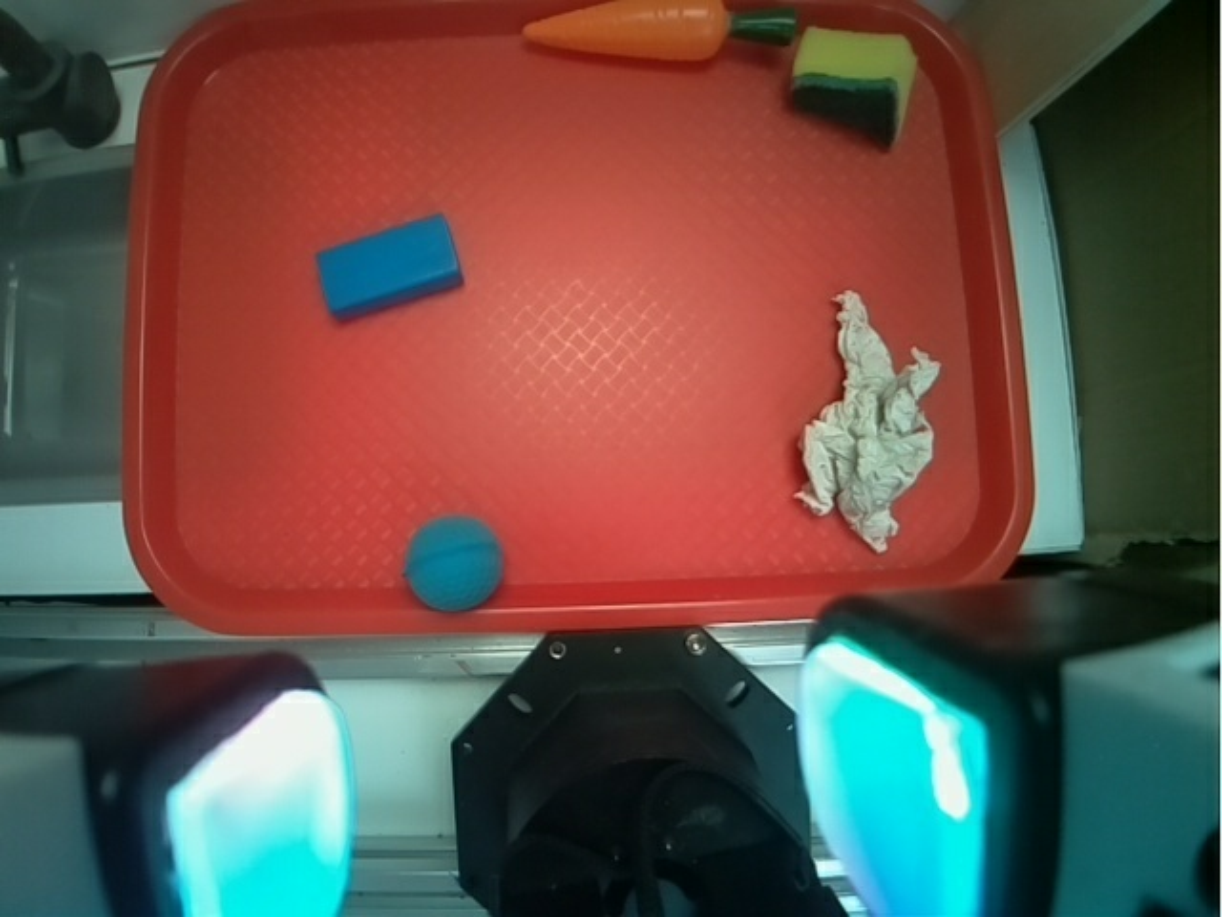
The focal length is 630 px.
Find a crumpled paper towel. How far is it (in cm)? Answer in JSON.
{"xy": [869, 430], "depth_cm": 27.8}
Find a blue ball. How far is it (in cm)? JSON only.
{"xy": [455, 562], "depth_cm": 26.5}
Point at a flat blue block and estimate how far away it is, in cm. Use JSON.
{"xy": [392, 264], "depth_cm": 29.2}
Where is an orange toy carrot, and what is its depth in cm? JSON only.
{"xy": [640, 29], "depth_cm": 29.8}
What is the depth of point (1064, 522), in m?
0.305
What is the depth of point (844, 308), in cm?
30.0
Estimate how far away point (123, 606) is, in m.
0.288
